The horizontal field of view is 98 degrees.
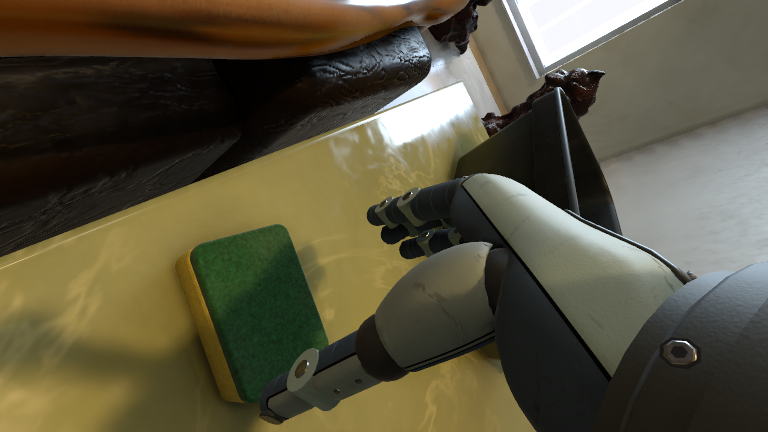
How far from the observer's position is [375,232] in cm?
35.3

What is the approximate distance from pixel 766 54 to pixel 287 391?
3.54 meters

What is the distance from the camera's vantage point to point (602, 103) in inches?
109.33

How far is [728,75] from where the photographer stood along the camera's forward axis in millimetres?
2366

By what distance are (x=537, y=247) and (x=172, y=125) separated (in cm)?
40.5

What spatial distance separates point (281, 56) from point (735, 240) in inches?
75.28

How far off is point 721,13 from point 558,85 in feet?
5.78

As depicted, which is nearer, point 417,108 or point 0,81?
point 0,81

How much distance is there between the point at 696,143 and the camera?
2.35 metres

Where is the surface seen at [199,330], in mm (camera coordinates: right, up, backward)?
(-109, -68, -199)

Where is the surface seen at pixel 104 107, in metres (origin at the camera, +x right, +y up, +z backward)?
(-0.264, 0.102, -0.317)

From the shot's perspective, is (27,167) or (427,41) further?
(427,41)

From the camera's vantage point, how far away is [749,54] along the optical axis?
2277 millimetres

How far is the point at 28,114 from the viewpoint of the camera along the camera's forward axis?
0.902ft

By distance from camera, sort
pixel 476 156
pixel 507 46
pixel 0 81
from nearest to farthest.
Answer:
pixel 0 81, pixel 476 156, pixel 507 46

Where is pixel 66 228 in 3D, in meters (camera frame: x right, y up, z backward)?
(-0.396, -0.016, -0.419)

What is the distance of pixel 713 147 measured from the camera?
85.64 inches

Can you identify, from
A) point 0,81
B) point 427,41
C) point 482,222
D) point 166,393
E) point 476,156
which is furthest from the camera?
point 427,41

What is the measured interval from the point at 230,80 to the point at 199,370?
34.8 cm

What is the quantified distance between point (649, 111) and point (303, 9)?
3.30 metres

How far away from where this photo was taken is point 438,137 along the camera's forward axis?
53.8 cm

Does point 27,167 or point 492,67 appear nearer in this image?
point 27,167

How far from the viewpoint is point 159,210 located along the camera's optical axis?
0.21 meters
